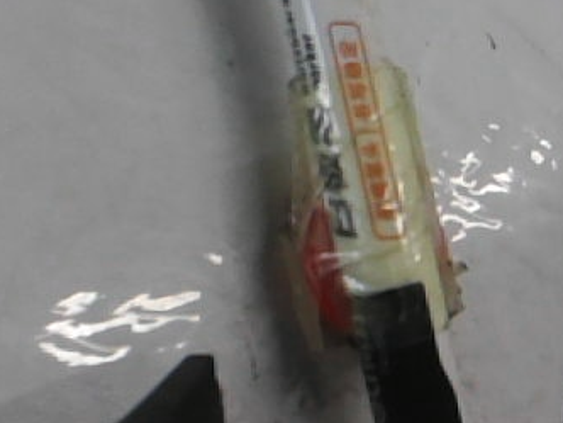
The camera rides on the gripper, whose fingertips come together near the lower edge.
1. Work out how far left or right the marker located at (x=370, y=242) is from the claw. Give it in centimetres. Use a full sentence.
The arm's lateral step to align the jaws with the marker located at (x=370, y=242) is 0.4 centimetres left.
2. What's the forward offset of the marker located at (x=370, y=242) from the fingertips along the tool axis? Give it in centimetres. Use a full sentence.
The axial distance from the jaws to the marker located at (x=370, y=242) is 1.7 centimetres.
